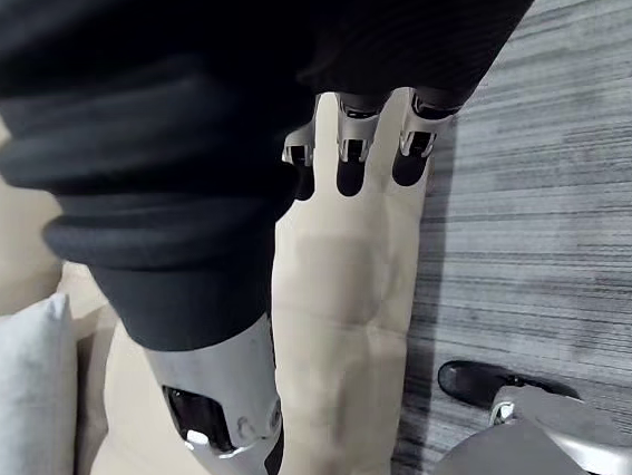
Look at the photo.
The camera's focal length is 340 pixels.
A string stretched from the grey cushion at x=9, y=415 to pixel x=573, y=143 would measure 93.8 cm.
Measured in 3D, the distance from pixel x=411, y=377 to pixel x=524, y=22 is 74.5 cm.
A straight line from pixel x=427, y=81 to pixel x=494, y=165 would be 67.0 cm long.
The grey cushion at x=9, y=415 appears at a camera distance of 37.5 cm.
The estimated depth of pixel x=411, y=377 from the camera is 62.7 cm.
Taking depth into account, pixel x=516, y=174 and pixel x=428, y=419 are 47.5 cm apart.
